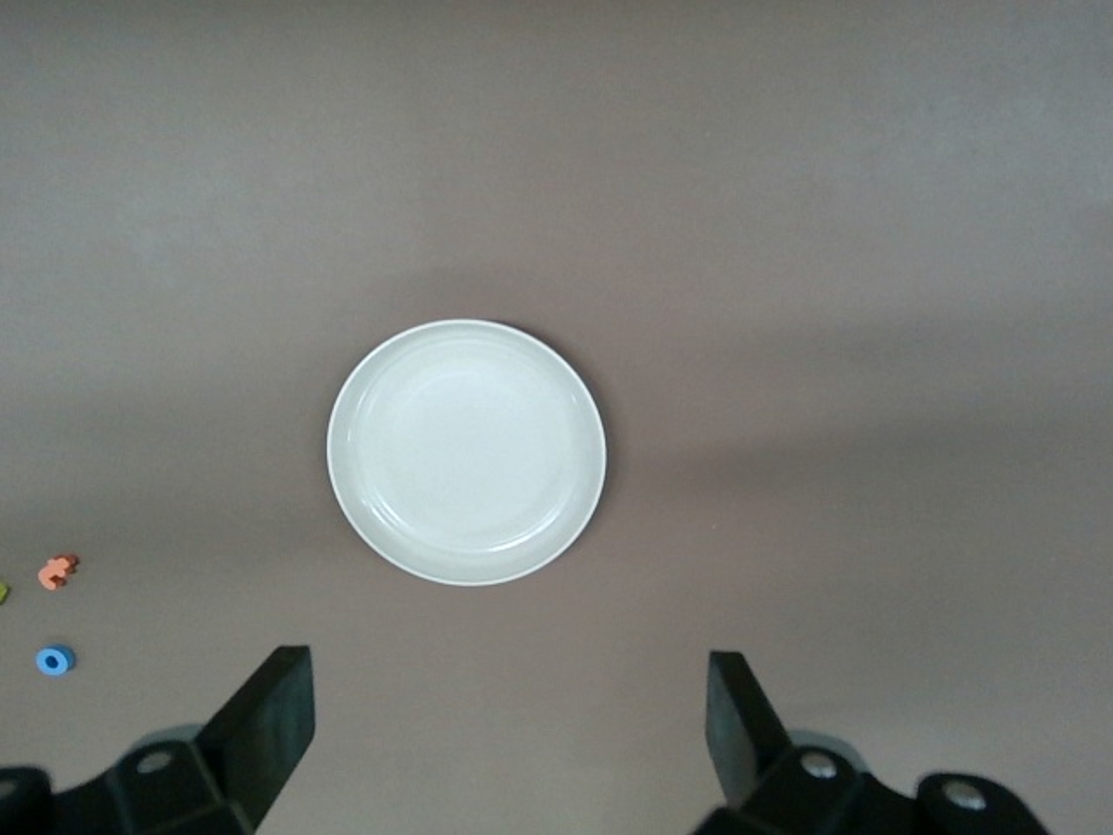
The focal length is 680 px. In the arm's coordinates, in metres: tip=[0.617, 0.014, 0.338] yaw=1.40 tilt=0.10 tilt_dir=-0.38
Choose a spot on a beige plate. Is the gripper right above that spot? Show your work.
Beige plate: pixel (466, 453)
Spot straight below the gripper: (550, 405)
Offset right in the picture ≈ -0.062 m
Offset up in the picture ≈ -0.036 m
Picture right, in the arm's axes = (cos(yaw), sin(yaw)) = (cos(1.40), sin(1.40)) = (0.170, 0.985)
Picture up, in the arm's axes = (-sin(yaw), cos(yaw)) = (-0.985, 0.170)
Move = offset right * picture right + offset up * picture up = -0.062 * (0.170, 0.985) + (-0.036) * (-0.985, 0.170) = (0.025, -0.067) m
Goal = tip + move = (0.617, 0.014) + (0.025, -0.067) = (0.642, -0.053) m
Length of the move = sqrt(0.025^2 + (-0.067)^2) = 0.072 m
Lined up (within 0.02 m)? 0.072 >= 0.02, so no
